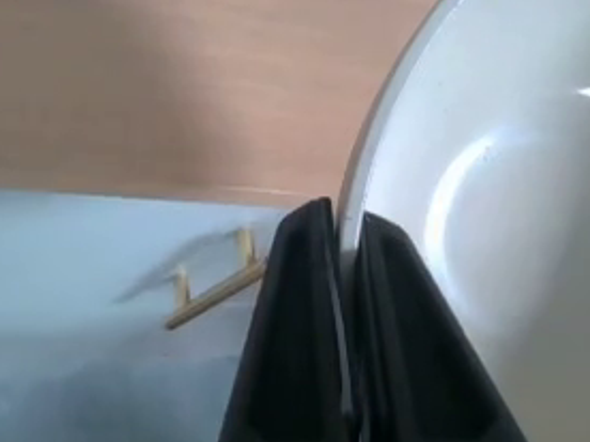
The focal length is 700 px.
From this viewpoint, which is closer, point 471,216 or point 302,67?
point 471,216

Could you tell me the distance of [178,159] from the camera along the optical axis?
25.1 cm

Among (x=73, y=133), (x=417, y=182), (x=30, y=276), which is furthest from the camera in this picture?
(x=30, y=276)

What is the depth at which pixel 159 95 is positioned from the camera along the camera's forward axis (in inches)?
10.07

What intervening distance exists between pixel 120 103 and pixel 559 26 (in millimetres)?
153

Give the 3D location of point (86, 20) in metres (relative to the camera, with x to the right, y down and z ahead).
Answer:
(-0.073, -0.070, 0.249)

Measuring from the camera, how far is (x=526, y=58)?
146mm

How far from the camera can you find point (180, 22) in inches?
10.72

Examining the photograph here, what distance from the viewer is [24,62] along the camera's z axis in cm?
23.0

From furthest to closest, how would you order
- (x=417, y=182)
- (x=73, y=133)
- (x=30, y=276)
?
(x=30, y=276) > (x=73, y=133) > (x=417, y=182)

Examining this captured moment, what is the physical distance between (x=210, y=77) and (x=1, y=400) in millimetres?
751

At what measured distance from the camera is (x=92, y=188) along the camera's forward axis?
23.0 cm

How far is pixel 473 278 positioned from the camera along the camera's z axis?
0.159m

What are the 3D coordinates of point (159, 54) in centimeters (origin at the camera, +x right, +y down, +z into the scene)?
(-5.0, -6.1, 26.2)

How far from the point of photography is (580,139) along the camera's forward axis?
159 mm

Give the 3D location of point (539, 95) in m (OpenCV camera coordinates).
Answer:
(0.053, -0.027, 0.154)

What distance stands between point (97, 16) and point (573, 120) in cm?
17.0

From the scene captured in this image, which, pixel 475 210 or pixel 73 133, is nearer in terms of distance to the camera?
pixel 475 210

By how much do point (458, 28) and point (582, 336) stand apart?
0.080 metres

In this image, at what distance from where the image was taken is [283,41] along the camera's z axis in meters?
0.301

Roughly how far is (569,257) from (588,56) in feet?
0.148
